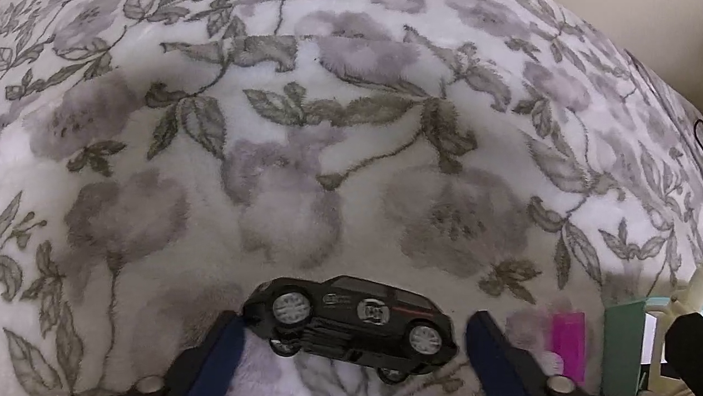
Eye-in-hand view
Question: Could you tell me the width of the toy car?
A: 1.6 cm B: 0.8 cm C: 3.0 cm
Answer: C

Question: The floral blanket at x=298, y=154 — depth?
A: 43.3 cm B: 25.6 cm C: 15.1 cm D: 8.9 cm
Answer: C

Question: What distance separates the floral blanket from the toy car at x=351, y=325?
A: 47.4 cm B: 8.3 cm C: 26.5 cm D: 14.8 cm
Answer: B

